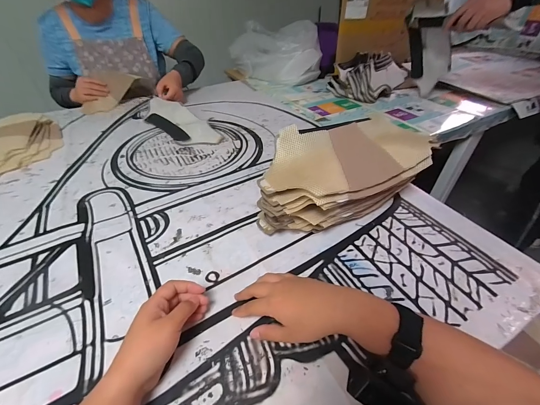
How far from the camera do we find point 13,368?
31.7 centimetres

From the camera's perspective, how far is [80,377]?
1.018 ft

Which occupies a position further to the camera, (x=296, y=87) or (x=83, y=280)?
(x=296, y=87)

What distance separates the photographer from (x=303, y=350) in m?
0.327

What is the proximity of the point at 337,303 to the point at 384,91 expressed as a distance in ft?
3.267

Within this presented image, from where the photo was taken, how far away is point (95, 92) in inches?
38.89

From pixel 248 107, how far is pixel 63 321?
85.5 cm

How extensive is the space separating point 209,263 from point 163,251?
8.9cm

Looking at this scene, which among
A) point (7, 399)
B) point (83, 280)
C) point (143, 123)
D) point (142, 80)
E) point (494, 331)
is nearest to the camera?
point (7, 399)

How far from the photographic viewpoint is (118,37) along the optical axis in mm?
1065

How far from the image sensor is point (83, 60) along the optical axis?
1.068m

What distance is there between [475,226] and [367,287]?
0.885 feet

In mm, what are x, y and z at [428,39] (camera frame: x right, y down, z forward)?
(604, -621, 995)

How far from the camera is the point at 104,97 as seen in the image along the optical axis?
97.3cm

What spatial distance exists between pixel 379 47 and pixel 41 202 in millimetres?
1587

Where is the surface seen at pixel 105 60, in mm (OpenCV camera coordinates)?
(-690, -593, 1095)

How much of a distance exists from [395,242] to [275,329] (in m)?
0.274

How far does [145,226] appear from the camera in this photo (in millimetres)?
498

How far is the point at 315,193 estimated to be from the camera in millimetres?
386

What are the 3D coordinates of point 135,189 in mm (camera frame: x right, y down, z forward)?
(-299, -29, 583)

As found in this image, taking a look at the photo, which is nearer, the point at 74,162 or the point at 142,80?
the point at 74,162

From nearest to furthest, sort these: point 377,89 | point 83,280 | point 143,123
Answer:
point 83,280
point 143,123
point 377,89
